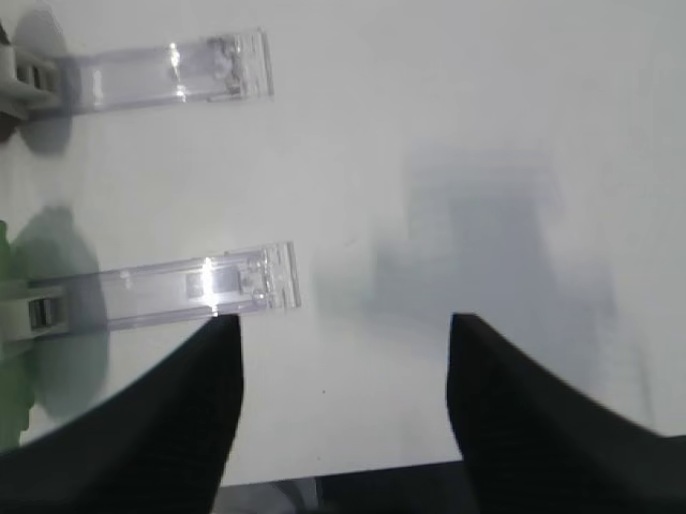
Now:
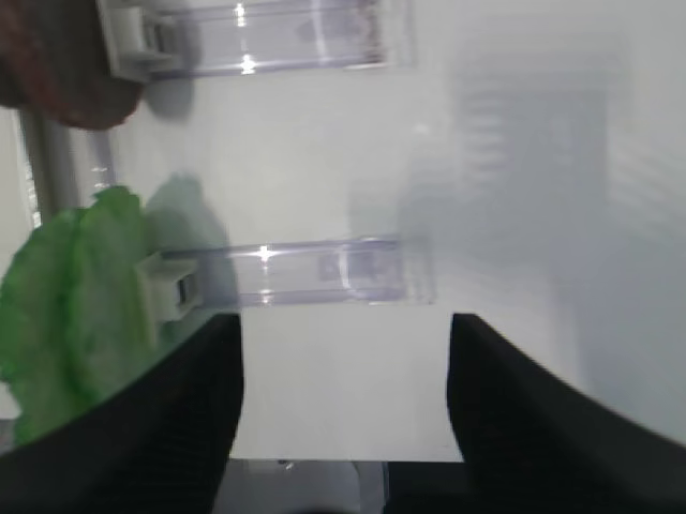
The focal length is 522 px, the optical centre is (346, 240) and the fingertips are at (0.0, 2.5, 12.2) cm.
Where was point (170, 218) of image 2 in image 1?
[42, 249]
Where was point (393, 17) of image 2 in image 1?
[252, 56]
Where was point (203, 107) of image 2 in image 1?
[79, 142]
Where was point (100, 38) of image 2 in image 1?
out of view
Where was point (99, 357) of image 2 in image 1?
out of view
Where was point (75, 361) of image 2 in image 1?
out of view
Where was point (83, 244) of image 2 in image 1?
out of view
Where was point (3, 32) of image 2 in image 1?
out of view
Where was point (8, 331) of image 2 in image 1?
out of view
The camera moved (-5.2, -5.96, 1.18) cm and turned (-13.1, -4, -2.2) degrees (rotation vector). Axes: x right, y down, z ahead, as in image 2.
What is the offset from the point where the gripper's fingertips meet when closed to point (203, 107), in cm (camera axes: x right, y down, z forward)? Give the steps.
Same point in image 1: (79, 142)
Lens distortion: small
With the camera's turn undone = (79, 142) rotated by (13.1, 4, 2.2) degrees = (112, 6)
Parallax in y = 6 - 107 = -101 px
Pixels from centre = 6 - 240 = -234 px
Depth = (focal length · move down - pixels from centre · move ahead) / parallax = (522 · (-5.96) - (-234) · 1.18) / (-101) = (-3111.12 - (-276.12)) / (-101) = -2835 / (-101) = 28.1 cm
Right of the camera = (x - centre x) · depth / focal length = (203 - 346) · 28.1 / 522 = -7.7 cm
Down from the camera = (y - centre y) · depth / focal length = (107 - 240) · 28.1 / 522 = -7.2 cm
From the fingertips = (right, down, depth) - fingertips = (-7.7, -7.2, 28.1) - (0.0, 2.5, 12.2) = (-7.7, -9.7, 15.9) cm
Between the fingers? no
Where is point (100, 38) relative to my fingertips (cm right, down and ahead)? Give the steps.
Same point in image 1: out of view, so can't triangulate
Depth by eye ≈ 22.4 cm
Right of the camera ≈ -10.4 cm
Down from the camera ≈ -8.6 cm
From the fingertips = (right, down, depth) - fingertips = (-10.4, -8.6, 22.4) - (0.0, 2.5, 12.2) = (-10.4, -11.1, 10.2) cm
Between the fingers? no
